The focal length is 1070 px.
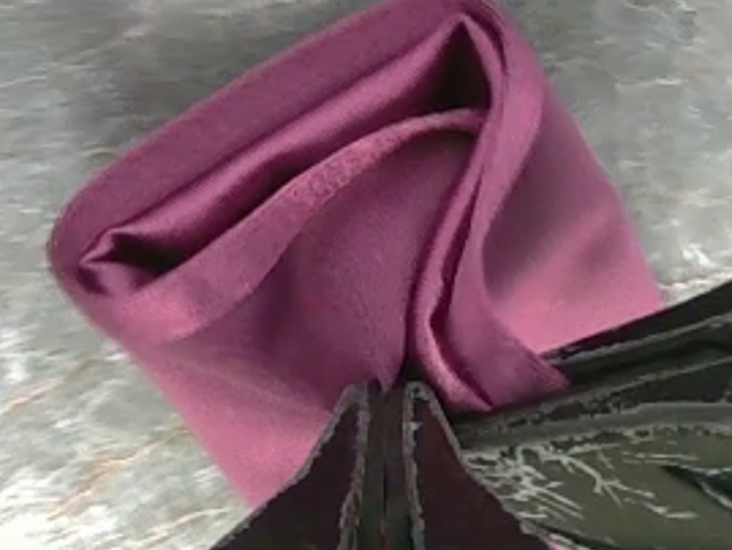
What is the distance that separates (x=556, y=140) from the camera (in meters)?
0.162

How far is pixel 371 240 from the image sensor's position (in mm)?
146

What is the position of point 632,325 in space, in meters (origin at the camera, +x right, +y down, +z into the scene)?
(0.033, 0.006, 0.133)

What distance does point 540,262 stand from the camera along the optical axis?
165mm

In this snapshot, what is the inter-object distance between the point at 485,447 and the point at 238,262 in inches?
1.59

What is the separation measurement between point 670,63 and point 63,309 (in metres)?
0.114

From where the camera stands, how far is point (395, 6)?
0.525 ft

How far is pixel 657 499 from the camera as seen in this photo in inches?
4.94

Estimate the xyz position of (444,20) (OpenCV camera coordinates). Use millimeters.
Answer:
(12, -38, 157)

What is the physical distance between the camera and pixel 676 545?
0.130 m

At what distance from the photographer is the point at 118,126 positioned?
0.167 metres

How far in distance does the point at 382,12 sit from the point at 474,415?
0.203ft

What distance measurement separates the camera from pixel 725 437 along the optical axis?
4.36 inches

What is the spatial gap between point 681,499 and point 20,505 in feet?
0.405

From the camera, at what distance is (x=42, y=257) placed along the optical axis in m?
0.174

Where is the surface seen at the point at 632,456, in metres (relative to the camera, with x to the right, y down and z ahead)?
(0.031, 0.021, 0.123)

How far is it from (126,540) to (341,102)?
3.94 inches
